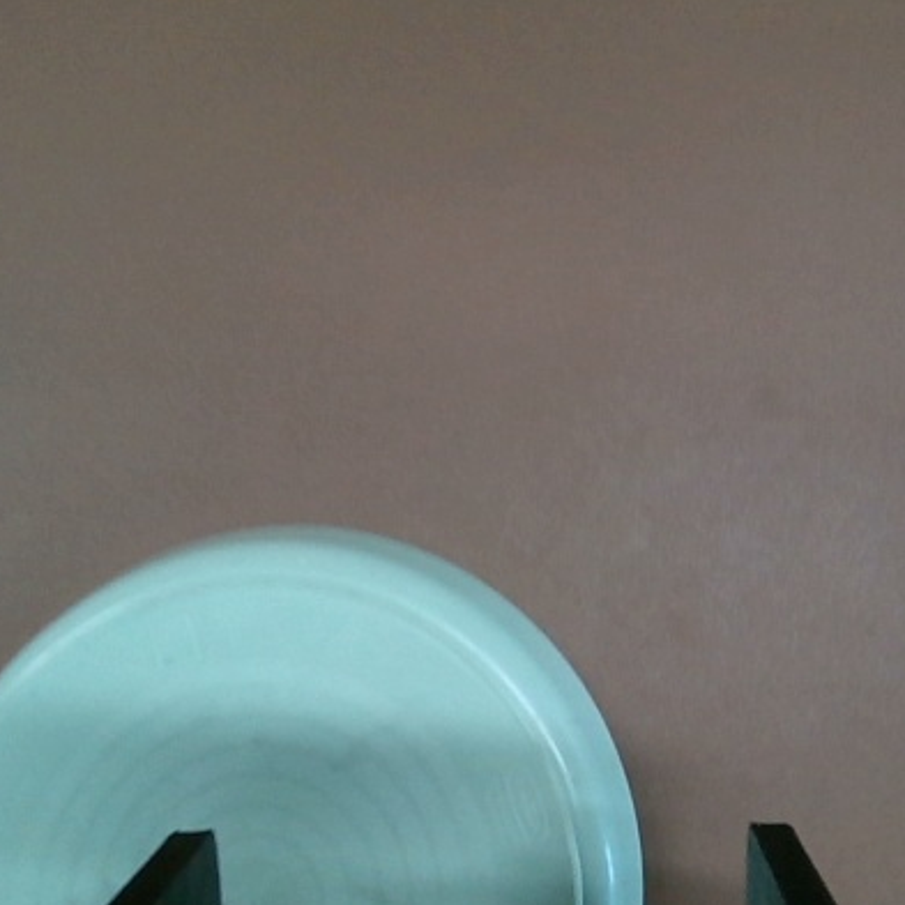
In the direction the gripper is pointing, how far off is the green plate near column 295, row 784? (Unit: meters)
About 0.044 m
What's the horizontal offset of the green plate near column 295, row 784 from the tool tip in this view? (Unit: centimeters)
4.8 cm left
